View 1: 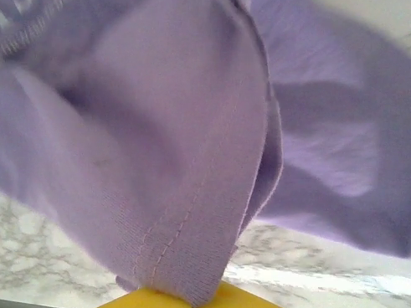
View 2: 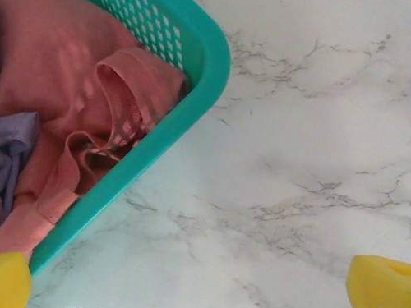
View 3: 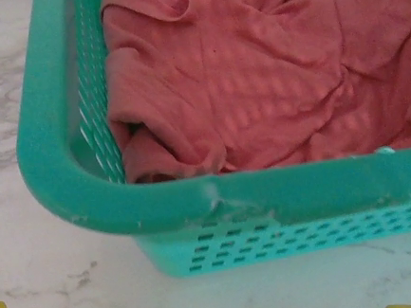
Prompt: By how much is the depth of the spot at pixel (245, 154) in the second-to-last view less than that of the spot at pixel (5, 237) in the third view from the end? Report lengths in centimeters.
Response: 5.3 cm

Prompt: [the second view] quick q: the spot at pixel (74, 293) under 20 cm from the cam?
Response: no

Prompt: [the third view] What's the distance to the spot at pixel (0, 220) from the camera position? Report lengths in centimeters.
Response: around 20.4 cm

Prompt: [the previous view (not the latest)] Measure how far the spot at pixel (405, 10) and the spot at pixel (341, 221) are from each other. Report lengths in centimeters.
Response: around 17.4 cm

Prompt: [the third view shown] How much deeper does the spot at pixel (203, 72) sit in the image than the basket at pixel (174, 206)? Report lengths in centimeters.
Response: around 18.2 cm

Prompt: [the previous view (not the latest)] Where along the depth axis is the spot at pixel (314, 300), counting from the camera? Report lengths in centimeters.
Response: around 25.2 cm

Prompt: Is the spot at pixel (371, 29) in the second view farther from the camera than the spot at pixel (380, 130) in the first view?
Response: yes

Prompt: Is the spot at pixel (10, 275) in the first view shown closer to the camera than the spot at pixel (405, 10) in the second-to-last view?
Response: no

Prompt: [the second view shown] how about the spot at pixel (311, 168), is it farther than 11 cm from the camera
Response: yes

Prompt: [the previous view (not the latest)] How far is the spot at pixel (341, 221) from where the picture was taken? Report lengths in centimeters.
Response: around 25.4 cm

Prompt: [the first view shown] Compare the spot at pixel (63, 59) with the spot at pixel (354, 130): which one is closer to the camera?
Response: the spot at pixel (354, 130)

